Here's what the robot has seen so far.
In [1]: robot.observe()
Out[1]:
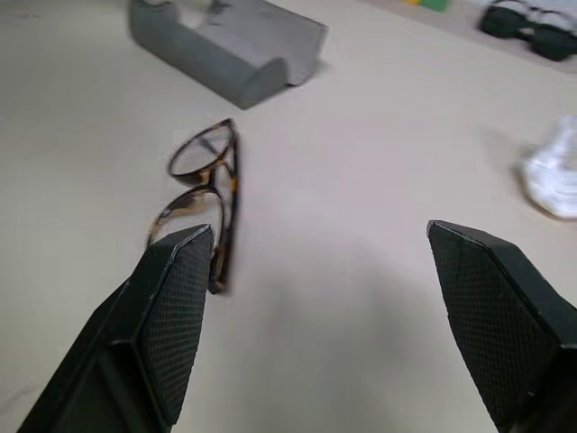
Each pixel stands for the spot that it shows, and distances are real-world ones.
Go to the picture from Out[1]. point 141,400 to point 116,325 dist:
0.015 m.
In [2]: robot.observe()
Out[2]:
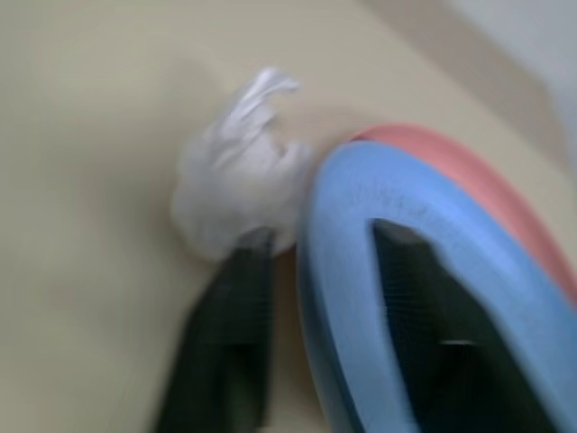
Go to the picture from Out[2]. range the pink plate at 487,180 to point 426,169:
0.065 m.
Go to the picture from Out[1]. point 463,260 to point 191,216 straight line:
0.149 m.
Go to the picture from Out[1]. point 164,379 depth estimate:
0.066 m.
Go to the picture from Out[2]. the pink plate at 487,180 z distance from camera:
0.243 m.
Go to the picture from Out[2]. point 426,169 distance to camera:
0.209 m.
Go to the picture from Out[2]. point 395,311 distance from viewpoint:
0.080 m.
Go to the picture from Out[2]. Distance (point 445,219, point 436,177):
0.026 m.
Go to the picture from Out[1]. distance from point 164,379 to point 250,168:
0.178 m.
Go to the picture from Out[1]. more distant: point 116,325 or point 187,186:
Point 187,186.
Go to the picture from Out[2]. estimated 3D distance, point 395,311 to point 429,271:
0.013 m.
